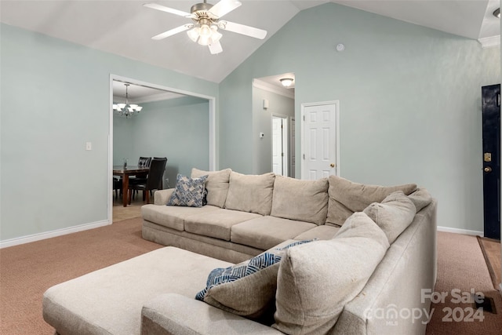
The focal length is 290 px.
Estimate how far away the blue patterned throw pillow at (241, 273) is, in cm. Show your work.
Opposite edges: (195, 298), (280, 254)
Physical size ≈ 33.8 cm
Apparent size = √((280 - 195)² + (298 - 254)²) = 96 px
Distance = focal length · physical size / apparent size = 290 · 33.8 / 96 = 102.1 cm
